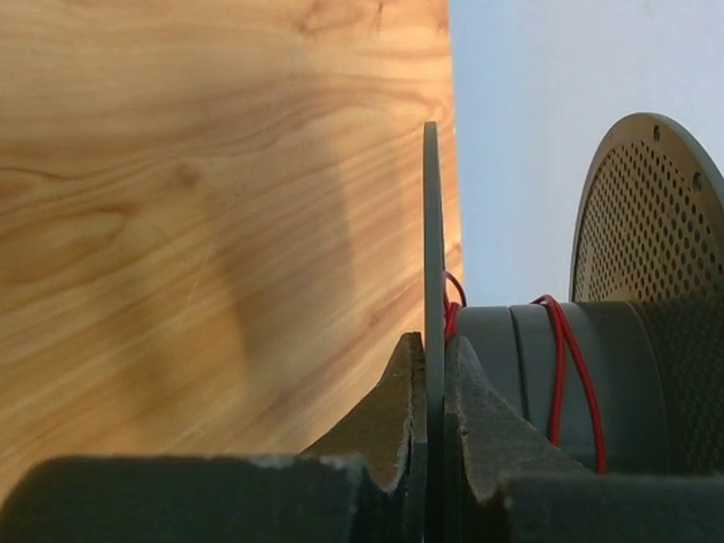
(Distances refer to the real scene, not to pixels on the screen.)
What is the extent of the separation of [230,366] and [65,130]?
0.11m

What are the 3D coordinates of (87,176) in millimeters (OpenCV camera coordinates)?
(-81, -28, 185)

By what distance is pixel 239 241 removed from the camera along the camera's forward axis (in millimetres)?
245

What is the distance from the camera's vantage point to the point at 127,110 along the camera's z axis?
0.20 meters

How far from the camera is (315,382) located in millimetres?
302

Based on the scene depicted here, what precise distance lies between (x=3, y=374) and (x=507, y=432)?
145 millimetres

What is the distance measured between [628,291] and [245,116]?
0.16 m

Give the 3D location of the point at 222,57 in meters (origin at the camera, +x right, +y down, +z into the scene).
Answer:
(-0.051, -0.080, 0.228)

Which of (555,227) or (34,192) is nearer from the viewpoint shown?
(34,192)

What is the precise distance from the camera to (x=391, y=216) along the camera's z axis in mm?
359

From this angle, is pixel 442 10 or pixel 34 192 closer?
pixel 34 192

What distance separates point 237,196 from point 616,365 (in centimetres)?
15.8

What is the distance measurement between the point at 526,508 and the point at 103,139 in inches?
7.40

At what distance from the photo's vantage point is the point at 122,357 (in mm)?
201

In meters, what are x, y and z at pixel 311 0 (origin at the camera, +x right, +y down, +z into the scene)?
(-0.022, -0.123, 0.271)

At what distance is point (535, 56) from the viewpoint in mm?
448

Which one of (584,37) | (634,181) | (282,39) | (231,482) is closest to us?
(231,482)

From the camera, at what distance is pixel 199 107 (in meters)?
0.22

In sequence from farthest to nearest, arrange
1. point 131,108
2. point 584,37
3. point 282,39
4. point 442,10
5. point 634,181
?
1. point 584,37
2. point 442,10
3. point 282,39
4. point 131,108
5. point 634,181

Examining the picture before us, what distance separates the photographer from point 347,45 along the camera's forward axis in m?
0.30

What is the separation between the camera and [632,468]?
0.484 feet

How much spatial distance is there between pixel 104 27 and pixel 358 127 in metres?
0.15

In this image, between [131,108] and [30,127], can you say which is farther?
[131,108]
